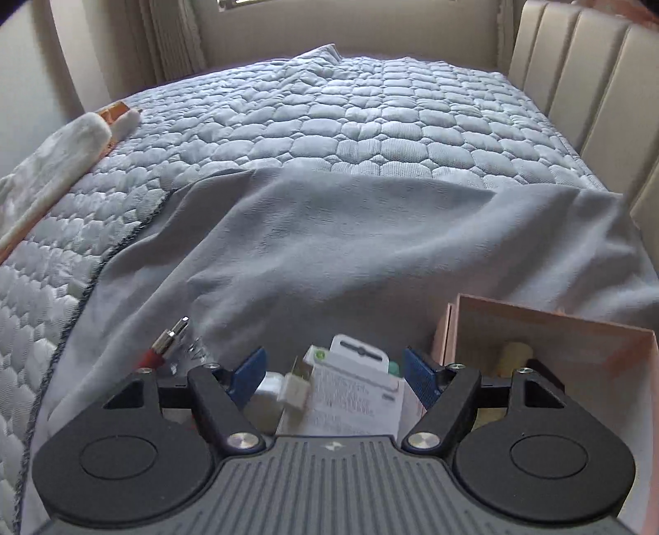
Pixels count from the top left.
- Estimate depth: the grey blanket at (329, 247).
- 258 mm
